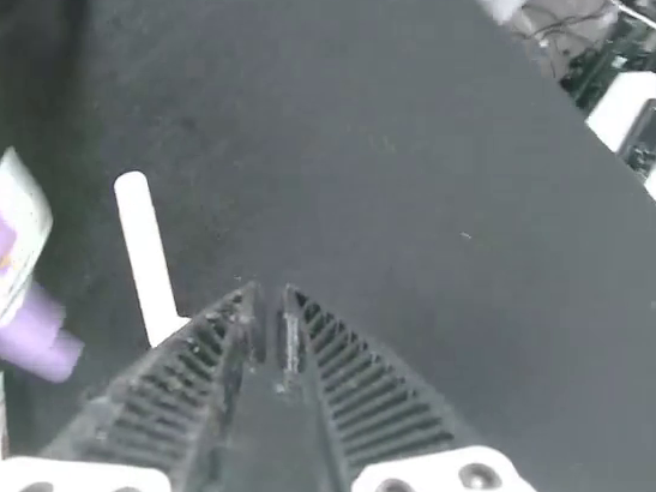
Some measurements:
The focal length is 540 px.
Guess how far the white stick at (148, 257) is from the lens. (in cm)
Looks like 23.6 cm.
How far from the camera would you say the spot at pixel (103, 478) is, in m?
About 0.074 m from the camera.
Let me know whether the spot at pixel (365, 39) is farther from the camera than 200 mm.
Yep
